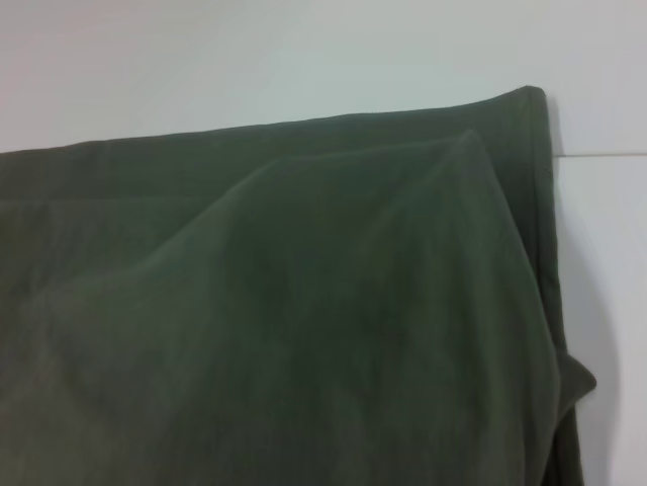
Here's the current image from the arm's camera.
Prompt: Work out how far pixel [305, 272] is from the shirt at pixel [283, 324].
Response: approx. 0.028m

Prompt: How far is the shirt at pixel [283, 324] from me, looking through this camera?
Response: approx. 0.272m

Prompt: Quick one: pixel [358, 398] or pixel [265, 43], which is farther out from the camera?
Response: pixel [265, 43]

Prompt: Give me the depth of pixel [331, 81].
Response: approx. 0.399m

